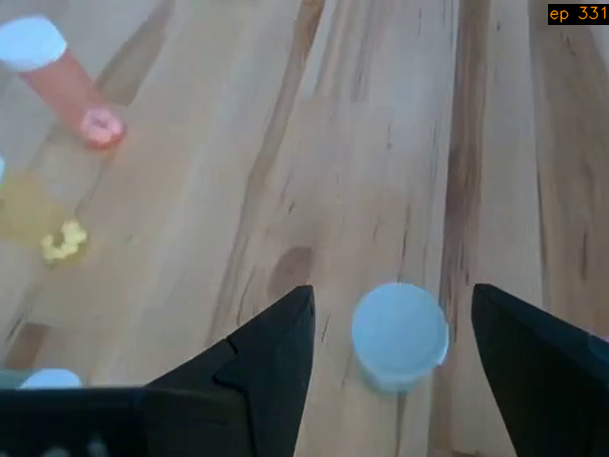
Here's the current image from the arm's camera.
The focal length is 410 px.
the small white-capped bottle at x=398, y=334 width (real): 2.7 centimeters
